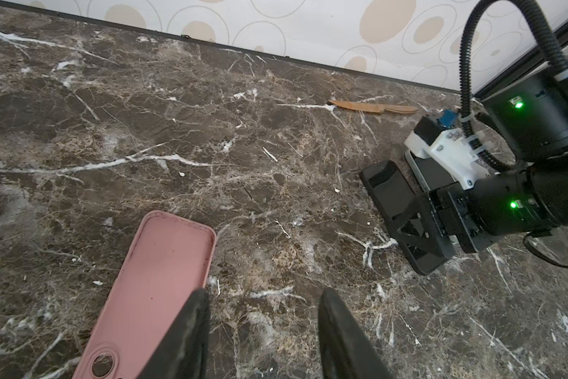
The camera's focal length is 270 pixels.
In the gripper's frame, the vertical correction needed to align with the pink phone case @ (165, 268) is 11.6 cm down.
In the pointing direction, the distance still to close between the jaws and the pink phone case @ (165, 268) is 11.9 cm.
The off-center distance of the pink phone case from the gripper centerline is 8.8 cm to the left.
